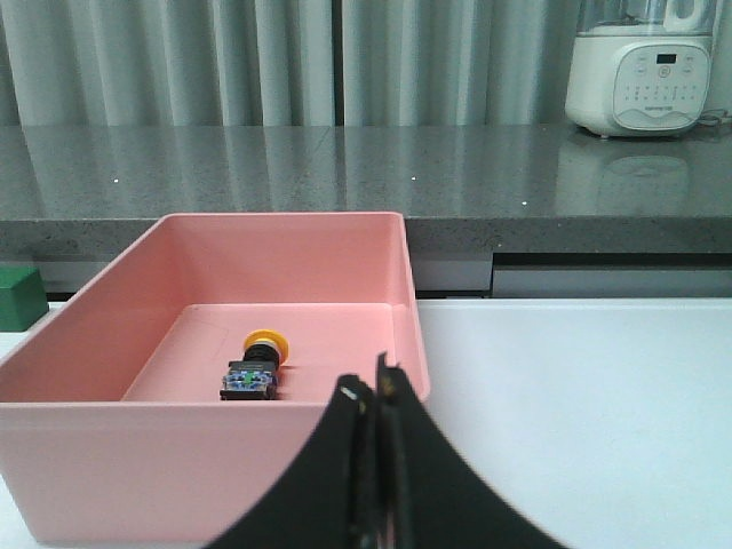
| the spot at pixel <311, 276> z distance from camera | 0.586 m. |
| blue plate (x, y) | Not found. |
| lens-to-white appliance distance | 0.882 m. |
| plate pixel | Can't see any plate. |
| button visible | Yes. |
